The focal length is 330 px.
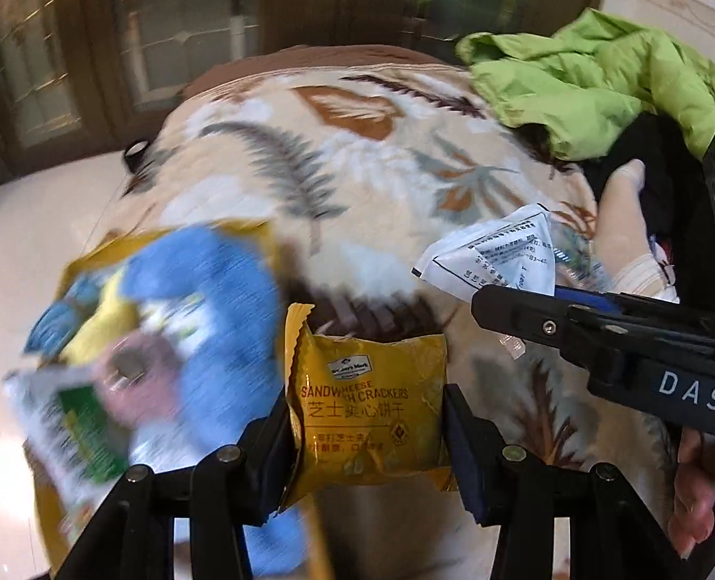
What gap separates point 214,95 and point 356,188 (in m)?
0.293

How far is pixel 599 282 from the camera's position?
260 mm

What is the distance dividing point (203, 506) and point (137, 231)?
0.275m

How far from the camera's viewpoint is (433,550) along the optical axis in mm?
152

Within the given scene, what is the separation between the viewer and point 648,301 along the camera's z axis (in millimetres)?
116

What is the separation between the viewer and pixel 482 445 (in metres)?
0.075

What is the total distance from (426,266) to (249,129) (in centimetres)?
29.4

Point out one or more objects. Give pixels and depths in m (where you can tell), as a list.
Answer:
- blue cloth (216, 330): 0.145 m
- pale floor (15, 245)
- leaf-patterned blanket (354, 160): 0.312 m
- yellow bag (110, 330): 0.153 m
- yellow cracker packet (370, 414): 0.091 m
- lime green garment (599, 75): 0.332 m

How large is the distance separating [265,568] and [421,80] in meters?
0.590

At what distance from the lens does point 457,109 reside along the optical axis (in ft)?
1.393

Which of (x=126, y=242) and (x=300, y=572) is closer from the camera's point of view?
(x=300, y=572)

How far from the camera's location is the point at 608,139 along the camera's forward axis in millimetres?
315

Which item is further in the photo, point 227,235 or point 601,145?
point 601,145

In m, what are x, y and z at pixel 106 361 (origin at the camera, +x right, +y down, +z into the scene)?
(-0.137, 0.036, 0.135)

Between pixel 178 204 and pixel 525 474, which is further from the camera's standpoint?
pixel 178 204

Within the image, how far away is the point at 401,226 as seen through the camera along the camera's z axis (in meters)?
0.273

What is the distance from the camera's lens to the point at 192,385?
133mm

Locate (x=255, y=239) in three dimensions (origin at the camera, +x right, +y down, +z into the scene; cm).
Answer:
(-6.7, -3.4, 20.6)
